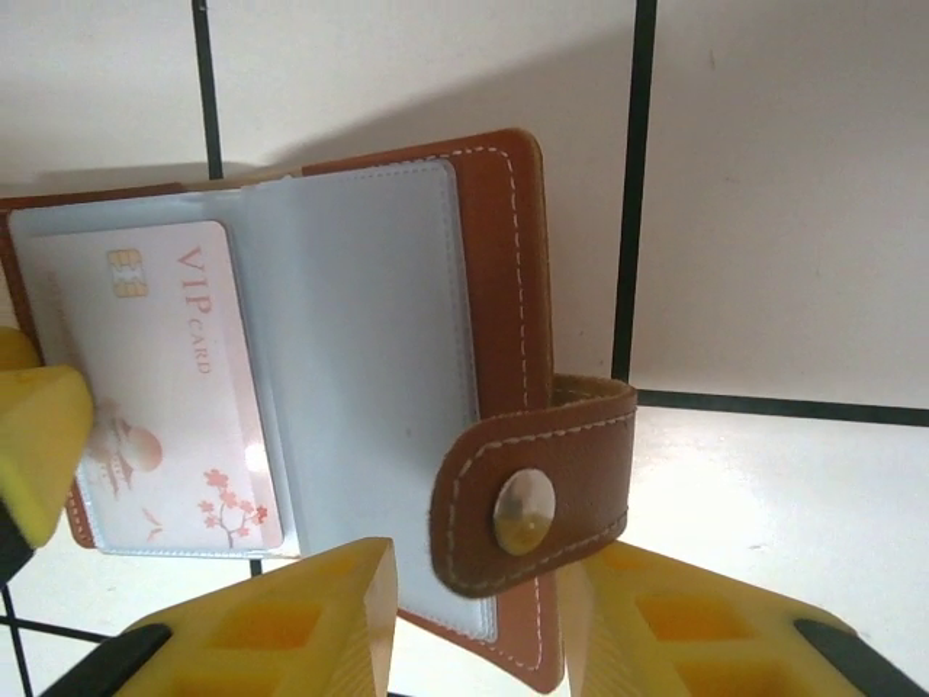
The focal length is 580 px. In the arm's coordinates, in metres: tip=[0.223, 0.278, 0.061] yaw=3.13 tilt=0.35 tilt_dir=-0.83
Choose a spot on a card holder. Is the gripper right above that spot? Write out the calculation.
Card holder: pixel (500, 233)
Spot straight below the gripper: (524, 451)
Error right in the image ≈ 0.001 m
Error up in the image ≈ 0.053 m
Image right, in the arm's axes = (cos(yaw), sin(yaw)) = (cos(3.13), sin(3.13)) = (-1.000, 0.012)
Image up, in the arm's axes = (-sin(yaw), cos(yaw)) = (-0.012, -1.000)
Move = error right * image right + error up * image up = 0.001 * (-1.000, 0.012) + 0.053 * (-0.012, -1.000) = (-0.002, -0.053) m
Target = tip + move = (0.223, 0.278) + (-0.002, -0.053) = (0.221, 0.225) m
Length of the move = sqrt((-0.002)^2 + (-0.053)^2) = 0.053 m
Lined up (within 0.02 m)? 0.053 >= 0.02, so no
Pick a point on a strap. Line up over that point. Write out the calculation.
Strap: pixel (530, 501)
Spot straight below the gripper: (524, 451)
Error right in the image ≈ 0.012 m
Error up in the image ≈ 0.021 m (as if seen from straight overhead; perspective puts the point's pixel below the landing spot)
Image right, in the arm's axes = (cos(yaw), sin(yaw)) = (cos(3.13), sin(3.13)) = (-1.000, 0.012)
Image up, in the arm's axes = (-sin(yaw), cos(yaw)) = (-0.012, -1.000)
Move = error right * image right + error up * image up = 0.012 * (-1.000, 0.012) + 0.021 * (-0.012, -1.000) = (-0.012, -0.021) m
Target = tip + move = (0.223, 0.278) + (-0.012, -0.021) = (0.211, 0.257) m
Length of the move = sqrt((-0.012)^2 + (-0.021)^2) = 0.024 m
Lined up to begin with (within 0.02 m)? 0.024 >= 0.02, so no
